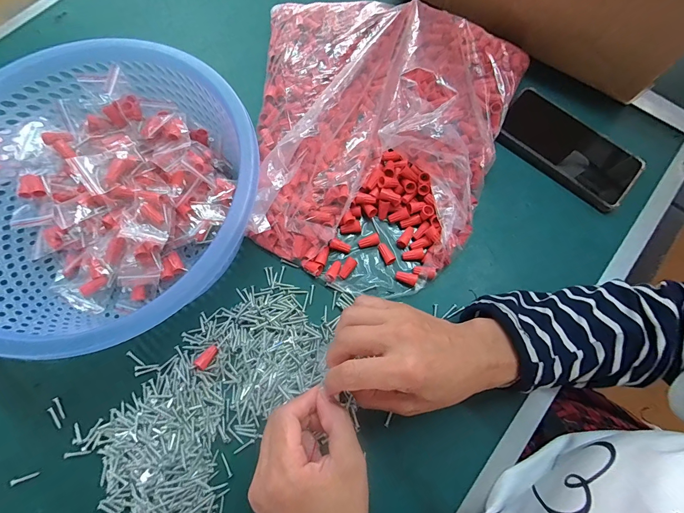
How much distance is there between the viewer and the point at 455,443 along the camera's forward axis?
300 millimetres

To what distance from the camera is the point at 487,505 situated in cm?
28.0

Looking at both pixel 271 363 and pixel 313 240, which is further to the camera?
pixel 313 240

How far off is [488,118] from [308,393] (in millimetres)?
329

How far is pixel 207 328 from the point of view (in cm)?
33.4

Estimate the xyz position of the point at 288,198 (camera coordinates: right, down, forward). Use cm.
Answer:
(-5.4, -6.0, 34.1)

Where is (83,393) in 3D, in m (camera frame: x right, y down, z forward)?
(-0.243, 0.129, 0.326)

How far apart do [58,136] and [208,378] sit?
10.95 inches

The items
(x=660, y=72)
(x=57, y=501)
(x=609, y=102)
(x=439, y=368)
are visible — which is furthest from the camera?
(x=609, y=102)

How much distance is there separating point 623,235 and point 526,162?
0.414ft

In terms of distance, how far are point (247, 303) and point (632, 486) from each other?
1.052ft

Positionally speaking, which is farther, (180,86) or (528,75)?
(528,75)

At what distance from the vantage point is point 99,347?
0.800 feet

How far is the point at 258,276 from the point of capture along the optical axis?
34.8 centimetres

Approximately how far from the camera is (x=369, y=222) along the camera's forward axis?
360 mm

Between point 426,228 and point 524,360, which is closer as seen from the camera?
point 524,360

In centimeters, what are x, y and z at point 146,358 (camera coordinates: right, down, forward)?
(-18.9, 9.9, 33.2)

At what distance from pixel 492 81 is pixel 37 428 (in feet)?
1.86

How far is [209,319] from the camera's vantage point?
337mm

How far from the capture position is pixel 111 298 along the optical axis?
345 millimetres

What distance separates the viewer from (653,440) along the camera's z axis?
0.734 feet

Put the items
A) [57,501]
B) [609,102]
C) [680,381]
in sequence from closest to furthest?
[680,381] < [57,501] < [609,102]

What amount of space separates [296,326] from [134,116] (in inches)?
10.76
